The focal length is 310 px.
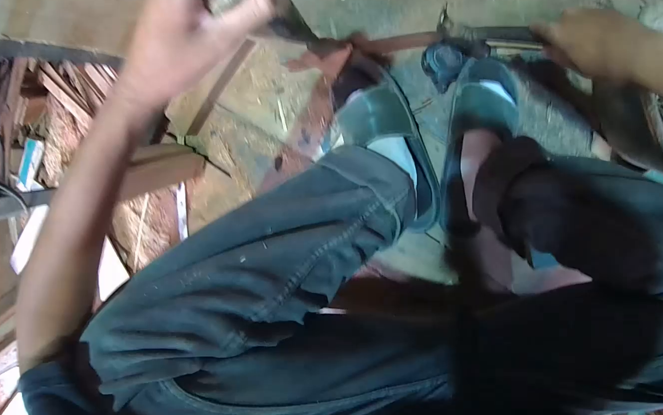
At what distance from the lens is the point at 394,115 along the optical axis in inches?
16.15

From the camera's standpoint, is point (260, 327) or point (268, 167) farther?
point (268, 167)

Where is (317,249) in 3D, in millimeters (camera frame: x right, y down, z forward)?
(-14, 40, 292)

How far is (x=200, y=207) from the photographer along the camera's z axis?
1.959 feet

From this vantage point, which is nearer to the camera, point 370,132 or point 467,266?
point 370,132

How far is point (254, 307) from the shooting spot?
23.2 cm

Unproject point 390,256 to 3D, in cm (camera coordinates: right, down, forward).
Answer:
(10.1, 8.4, 51.6)

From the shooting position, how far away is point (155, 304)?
0.194 metres

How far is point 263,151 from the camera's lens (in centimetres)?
54.2

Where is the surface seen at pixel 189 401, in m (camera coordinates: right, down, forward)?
(-0.106, 0.138, 0.173)

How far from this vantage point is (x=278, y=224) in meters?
0.294

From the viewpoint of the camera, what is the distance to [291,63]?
42.0 centimetres

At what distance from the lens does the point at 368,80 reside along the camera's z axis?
0.397 metres

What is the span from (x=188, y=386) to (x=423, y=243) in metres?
0.420

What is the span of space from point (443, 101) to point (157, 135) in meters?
0.566

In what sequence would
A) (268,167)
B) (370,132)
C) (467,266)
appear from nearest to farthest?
(370,132) → (467,266) → (268,167)

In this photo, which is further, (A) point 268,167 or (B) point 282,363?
(A) point 268,167

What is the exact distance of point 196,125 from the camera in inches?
21.65

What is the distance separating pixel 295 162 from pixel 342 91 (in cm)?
16.5

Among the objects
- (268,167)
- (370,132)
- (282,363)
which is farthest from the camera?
(268,167)

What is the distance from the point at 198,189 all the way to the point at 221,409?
486 millimetres

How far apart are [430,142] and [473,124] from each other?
0.321ft

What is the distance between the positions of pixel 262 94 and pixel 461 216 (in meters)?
0.402
